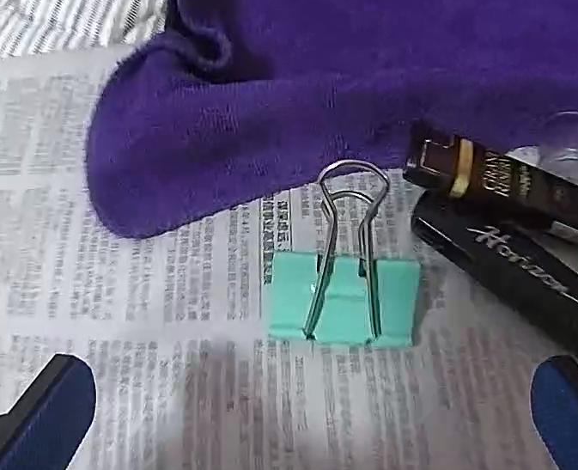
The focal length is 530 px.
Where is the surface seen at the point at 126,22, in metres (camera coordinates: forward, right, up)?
(0.233, -0.080, 0.102)

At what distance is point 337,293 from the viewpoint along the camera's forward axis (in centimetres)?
14.6

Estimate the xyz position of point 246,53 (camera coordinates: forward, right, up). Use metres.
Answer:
(0.205, -0.018, 0.073)

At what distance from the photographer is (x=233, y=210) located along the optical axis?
0.177 metres

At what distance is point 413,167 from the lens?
6.16 inches

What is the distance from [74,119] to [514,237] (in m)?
0.172

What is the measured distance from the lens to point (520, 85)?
0.502ft

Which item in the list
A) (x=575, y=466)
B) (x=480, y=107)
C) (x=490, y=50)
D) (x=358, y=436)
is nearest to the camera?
(x=575, y=466)

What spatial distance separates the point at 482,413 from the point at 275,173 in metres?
0.099

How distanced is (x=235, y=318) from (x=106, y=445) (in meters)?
0.055

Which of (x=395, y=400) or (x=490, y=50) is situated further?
(x=490, y=50)

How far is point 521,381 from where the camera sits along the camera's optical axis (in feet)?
0.462

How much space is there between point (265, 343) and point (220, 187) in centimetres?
5.3

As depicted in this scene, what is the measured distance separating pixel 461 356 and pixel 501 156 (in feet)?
0.217

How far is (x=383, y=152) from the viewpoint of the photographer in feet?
0.563

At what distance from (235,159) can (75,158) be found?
0.070 m

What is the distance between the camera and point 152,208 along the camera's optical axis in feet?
0.549

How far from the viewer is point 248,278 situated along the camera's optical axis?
16.4cm

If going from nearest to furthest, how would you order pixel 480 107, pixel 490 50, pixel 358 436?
pixel 358 436
pixel 480 107
pixel 490 50

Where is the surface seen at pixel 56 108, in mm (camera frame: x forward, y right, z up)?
(202, -98, 52)

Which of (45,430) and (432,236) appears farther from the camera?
(432,236)

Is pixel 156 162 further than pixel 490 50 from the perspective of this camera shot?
No

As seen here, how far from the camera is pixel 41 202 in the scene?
18.0 cm
